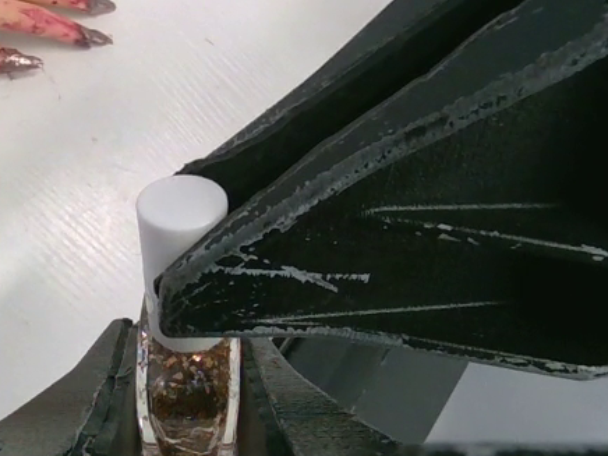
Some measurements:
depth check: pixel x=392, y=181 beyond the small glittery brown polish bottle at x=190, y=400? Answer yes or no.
No
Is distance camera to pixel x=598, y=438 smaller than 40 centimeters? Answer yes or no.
No
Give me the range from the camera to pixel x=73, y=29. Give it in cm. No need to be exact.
About 35 centimeters
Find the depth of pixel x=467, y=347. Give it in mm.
About 114 millimeters
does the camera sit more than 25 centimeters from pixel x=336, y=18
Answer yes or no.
Yes
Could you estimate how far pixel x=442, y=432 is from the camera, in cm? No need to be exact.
About 48 centimeters
